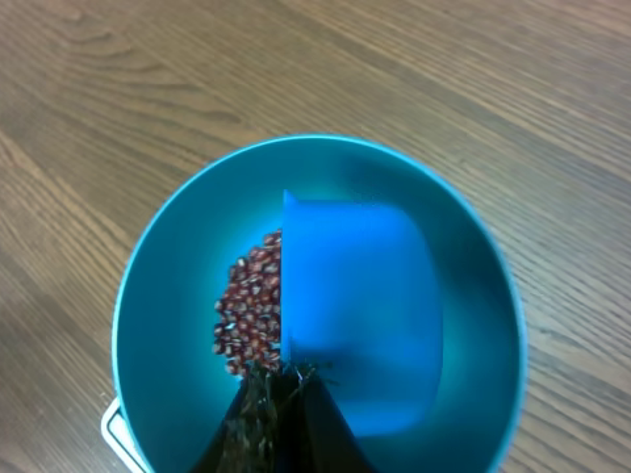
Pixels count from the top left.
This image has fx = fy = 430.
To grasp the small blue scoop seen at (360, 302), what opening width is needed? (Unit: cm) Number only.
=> 4.3
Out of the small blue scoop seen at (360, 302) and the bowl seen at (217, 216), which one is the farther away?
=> bowl
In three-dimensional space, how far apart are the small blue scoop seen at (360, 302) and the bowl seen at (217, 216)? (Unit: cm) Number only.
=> 11.9
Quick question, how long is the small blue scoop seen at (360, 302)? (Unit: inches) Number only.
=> 2.6
